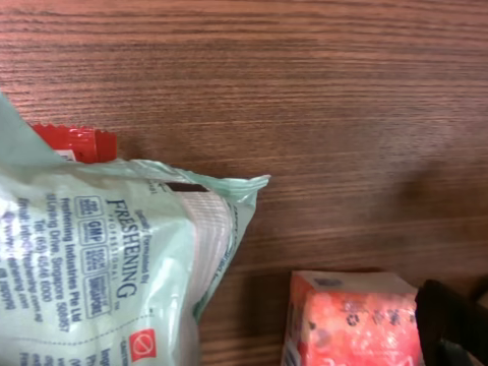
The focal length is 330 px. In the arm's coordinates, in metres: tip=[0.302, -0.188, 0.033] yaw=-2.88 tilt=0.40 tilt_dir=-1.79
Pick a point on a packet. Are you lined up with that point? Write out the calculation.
Packet: pixel (99, 242)
Where the gripper would land: (224, 252)
Error right in the image ~ -0.034 m
Error up in the image ~ 0.025 m
Image right, in the arm's axes = (cos(yaw), sin(yaw)) = (cos(-2.88), sin(-2.88)) = (-0.966, -0.259)
Image up, in the arm's axes = (-sin(yaw), cos(yaw)) = (0.259, -0.966)
Move = error right * image right + error up * image up = -0.034 * (-0.966, -0.259) + 0.025 * (0.259, -0.966) = (0.039, -0.015) m
New position = tip + move = (0.302, -0.188) + (0.039, -0.015) = (0.341, -0.203) m
Distance to move = sqrt(0.039**2 + (-0.015)**2) = 0.042 m
Lined up (within 0.02 m)? 0.042 >= 0.02, so no
